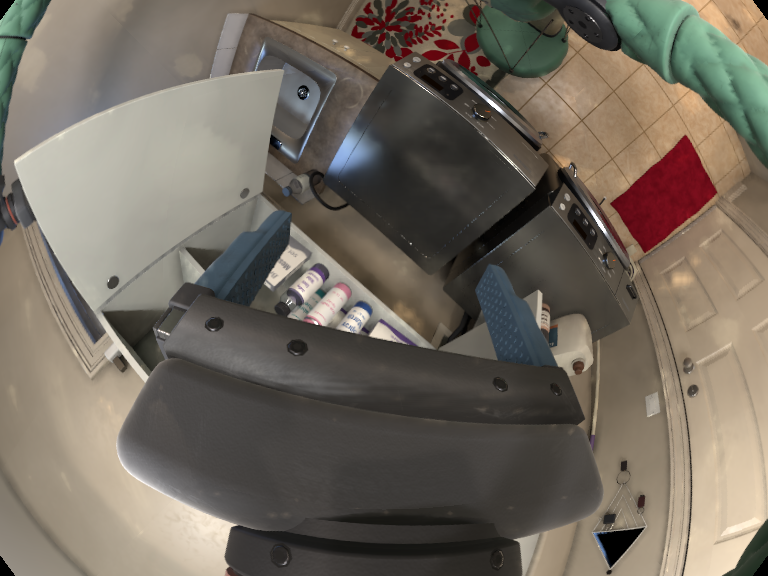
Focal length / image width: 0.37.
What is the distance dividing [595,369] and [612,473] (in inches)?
27.18

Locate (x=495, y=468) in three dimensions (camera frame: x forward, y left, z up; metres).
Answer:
(0.045, -0.022, -0.036)

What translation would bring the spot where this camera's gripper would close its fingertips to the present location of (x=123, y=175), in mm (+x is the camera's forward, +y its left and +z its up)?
(165, 462, 179)

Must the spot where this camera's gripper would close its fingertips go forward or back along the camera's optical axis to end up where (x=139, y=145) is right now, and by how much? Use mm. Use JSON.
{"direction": "forward", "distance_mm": 162}

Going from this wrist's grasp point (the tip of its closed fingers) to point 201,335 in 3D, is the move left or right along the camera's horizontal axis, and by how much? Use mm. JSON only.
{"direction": "left", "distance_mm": 44}

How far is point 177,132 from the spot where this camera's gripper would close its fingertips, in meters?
0.529

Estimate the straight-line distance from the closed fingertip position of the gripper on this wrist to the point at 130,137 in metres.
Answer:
0.504

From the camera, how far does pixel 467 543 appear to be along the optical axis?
2.9cm

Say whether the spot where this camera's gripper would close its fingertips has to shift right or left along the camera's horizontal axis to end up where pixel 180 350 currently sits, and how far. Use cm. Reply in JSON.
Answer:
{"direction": "left", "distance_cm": 4.7}

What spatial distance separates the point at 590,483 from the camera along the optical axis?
0.141 feet

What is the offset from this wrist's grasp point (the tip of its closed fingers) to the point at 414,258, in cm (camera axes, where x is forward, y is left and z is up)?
(109.1, -13.2, 11.2)

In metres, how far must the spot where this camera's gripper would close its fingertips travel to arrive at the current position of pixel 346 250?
1.134

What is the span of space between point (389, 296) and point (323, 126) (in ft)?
2.705

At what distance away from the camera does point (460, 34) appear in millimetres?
1193

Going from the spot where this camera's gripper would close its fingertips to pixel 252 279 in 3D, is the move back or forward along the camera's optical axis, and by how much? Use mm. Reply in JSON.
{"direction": "back", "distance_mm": 49}

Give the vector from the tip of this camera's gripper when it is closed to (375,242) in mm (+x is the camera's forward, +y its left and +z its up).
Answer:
(1233, 45, 206)

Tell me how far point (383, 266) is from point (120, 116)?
1.178m

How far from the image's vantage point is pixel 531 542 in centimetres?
61.9

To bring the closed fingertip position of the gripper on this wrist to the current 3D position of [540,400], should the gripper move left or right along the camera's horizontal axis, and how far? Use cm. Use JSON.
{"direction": "right", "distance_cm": 3.8}

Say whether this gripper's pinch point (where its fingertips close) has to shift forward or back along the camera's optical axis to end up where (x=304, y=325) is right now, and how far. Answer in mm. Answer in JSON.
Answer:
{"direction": "back", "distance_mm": 87}
